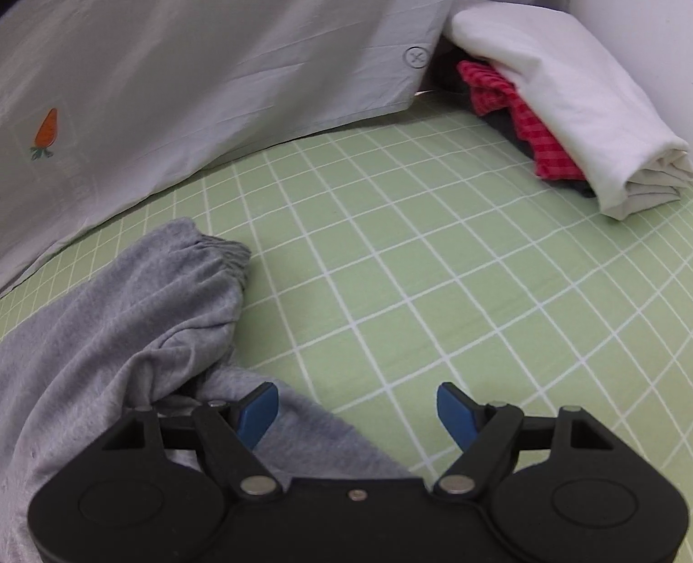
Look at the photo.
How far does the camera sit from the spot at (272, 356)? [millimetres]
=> 201 mm
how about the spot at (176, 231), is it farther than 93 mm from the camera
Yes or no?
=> yes
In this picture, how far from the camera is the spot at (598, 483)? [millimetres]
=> 43 mm
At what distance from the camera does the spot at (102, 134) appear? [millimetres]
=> 287 mm
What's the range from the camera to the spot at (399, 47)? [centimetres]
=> 31.3 cm
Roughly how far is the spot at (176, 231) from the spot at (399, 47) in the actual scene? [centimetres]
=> 30.6 cm
